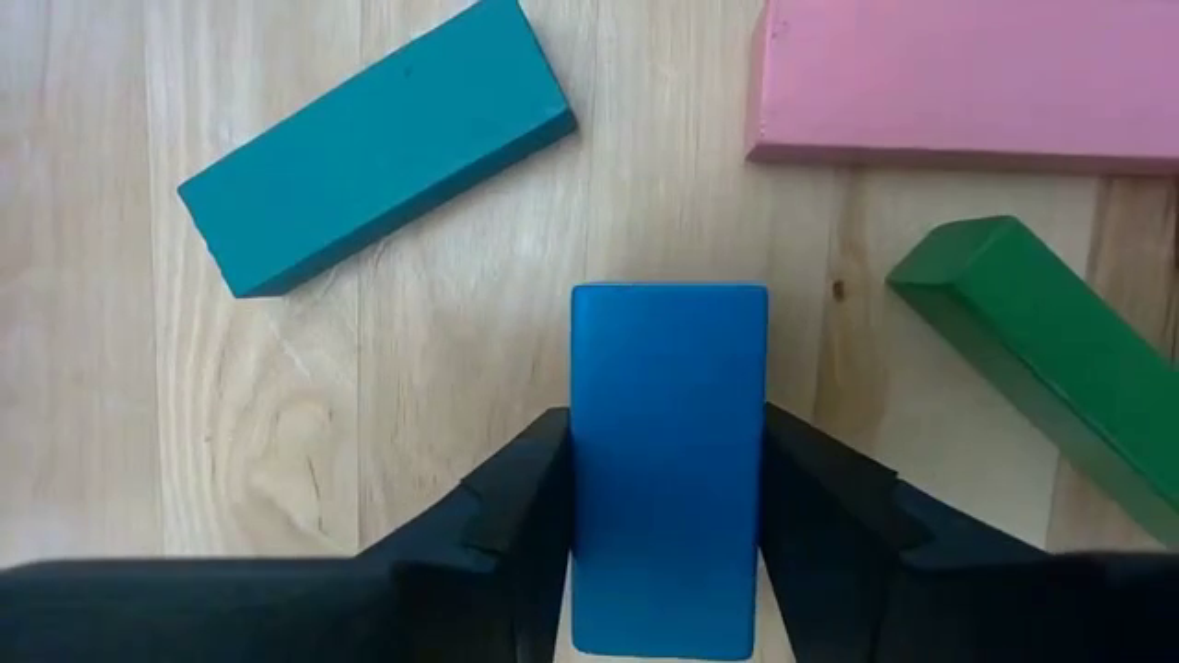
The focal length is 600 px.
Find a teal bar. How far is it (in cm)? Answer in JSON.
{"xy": [378, 142], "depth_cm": 10.5}
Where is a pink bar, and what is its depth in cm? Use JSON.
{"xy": [968, 78], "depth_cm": 9.4}
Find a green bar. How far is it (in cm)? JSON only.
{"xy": [1050, 360], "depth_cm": 9.1}
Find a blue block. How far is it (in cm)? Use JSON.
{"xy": [667, 459], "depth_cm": 9.1}
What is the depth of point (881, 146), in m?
0.10
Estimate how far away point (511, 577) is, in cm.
6.1
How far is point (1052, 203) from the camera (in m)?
0.11
